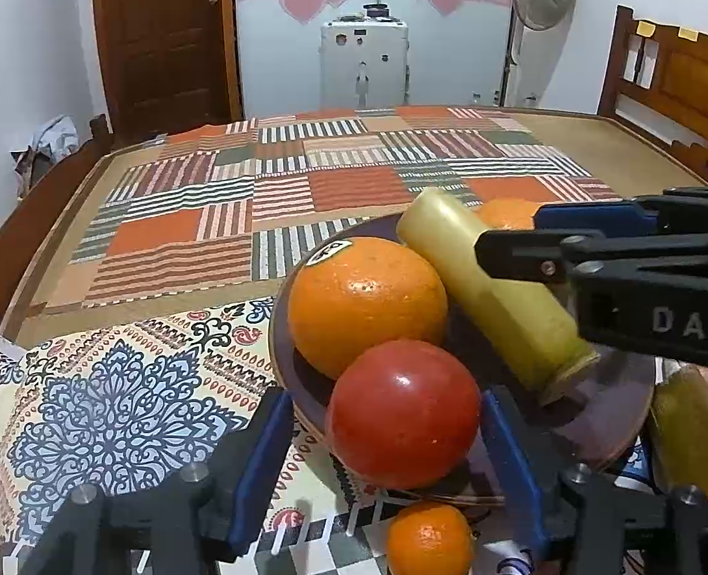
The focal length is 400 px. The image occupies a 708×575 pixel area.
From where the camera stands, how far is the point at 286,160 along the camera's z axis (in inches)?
34.12

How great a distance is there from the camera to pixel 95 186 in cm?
85.4

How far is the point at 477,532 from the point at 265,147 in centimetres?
96.2

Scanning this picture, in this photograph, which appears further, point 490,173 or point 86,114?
point 86,114

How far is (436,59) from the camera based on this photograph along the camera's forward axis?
1.836m

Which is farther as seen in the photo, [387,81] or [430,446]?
[387,81]

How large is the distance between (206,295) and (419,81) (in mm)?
1848

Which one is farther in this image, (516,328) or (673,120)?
(673,120)

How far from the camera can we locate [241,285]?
0.538 meters

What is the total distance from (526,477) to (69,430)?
21.6 centimetres

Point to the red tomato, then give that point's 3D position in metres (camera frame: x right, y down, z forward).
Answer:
(404, 414), at (0.014, 0.036, 0.108)

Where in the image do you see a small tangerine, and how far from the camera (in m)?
(430, 547), 0.100 m

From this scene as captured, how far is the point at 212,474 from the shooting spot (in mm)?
76

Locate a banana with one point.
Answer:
(707,459)

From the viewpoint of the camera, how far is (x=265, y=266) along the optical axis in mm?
570

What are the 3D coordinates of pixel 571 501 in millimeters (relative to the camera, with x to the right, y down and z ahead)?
(44, 44, 64)

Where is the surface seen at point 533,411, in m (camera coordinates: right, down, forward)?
(0.078, 0.055, 0.157)

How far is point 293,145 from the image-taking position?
36.96 inches

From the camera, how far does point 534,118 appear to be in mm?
1192

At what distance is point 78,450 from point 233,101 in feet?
6.405
